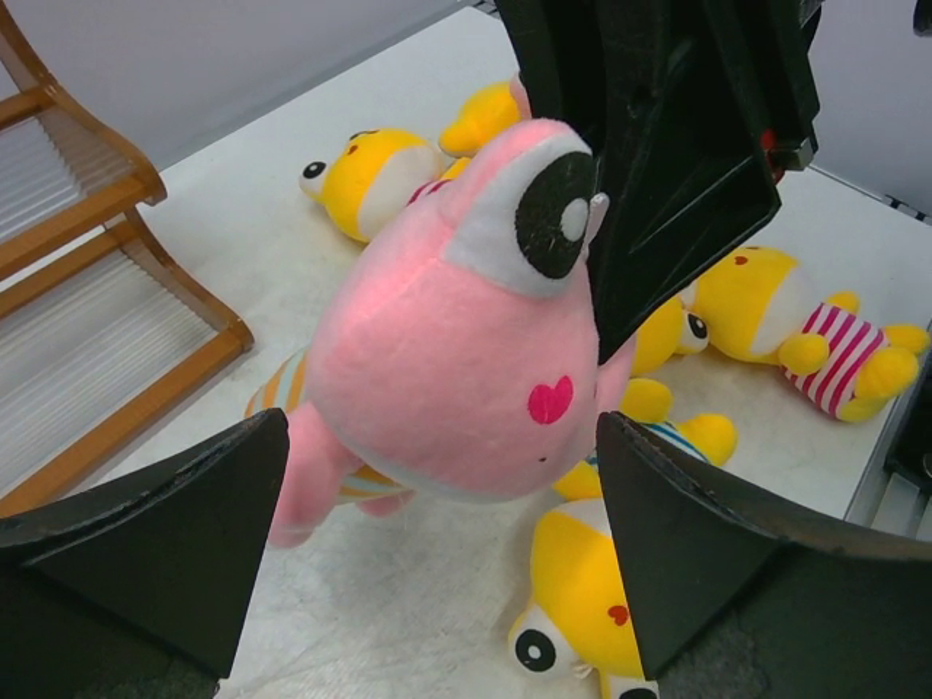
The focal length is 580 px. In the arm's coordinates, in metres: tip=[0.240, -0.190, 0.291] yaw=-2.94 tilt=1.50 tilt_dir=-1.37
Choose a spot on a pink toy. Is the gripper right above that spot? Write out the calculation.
Pink toy: pixel (455, 377)
Where the gripper would land: (443, 421)
Gap right in the image ≈ 0.002 m
Gap up in the image ≈ 0.004 m
Image right, in the arm's axes = (cos(yaw), sin(yaw)) = (cos(-2.94), sin(-2.94)) = (-0.980, -0.200)
Image up, in the arm's axes = (-sin(yaw), cos(yaw)) = (0.200, -0.980)
Move = gap right × image right + gap up × image up = 0.002 × (-0.980, -0.200) + 0.004 × (0.200, -0.980) = (-0.001, -0.004) m
Target = tip + move = (0.240, -0.190) + (-0.001, -0.004) = (0.239, -0.194) m
Distance to move = √((-0.001)² + (-0.004)²) = 0.004 m
Lined up (within 0.02 m)? 0.004 < 0.02, so yes
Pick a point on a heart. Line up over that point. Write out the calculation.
Heart: pixel (548, 404)
Where the gripper would land: (443, 421)
Gap right in the image ≈ 0.026 m
Gap up in the image ≈ 0.005 m
Image right, in the arm's axes = (cos(yaw), sin(yaw)) = (cos(-2.94), sin(-2.94)) = (-0.980, -0.200)
Image up, in the arm's axes = (-sin(yaw), cos(yaw)) = (0.200, -0.980)
Move = gap right × image right + gap up × image up = 0.026 × (-0.980, -0.200) + 0.005 × (0.200, -0.980) = (-0.024, -0.010) m
Target = tip + move = (0.240, -0.190) + (-0.024, -0.010) = (0.216, -0.200) m
Distance to move = √((-0.024)² + (-0.010)²) = 0.026 m
Lined up to begin with (within 0.02 m)? 0.026 ≥ 0.02, so no
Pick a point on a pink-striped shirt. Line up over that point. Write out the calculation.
Pink-striped shirt: pixel (852, 338)
Where the gripper would land: (443, 421)
Gap right in the image ≈ 0.316 m
Gap up in the image ≈ 0.197 m
Image right, in the arm's axes = (cos(yaw), sin(yaw)) = (cos(-2.94), sin(-2.94)) = (-0.980, -0.200)
Image up, in the arm's axes = (-sin(yaw), cos(yaw)) = (0.200, -0.980)
Move = gap right × image right + gap up × image up = 0.316 × (-0.980, -0.200) + 0.197 × (0.200, -0.980) = (-0.270, -0.256) m
Target = tip + move = (0.240, -0.190) + (-0.270, -0.256) = (-0.030, -0.446) m
Distance to move = √((-0.270)² + (-0.256)²) = 0.372 m
Lined up to begin with (within 0.02 m)? 0.372 ≥ 0.02, so no
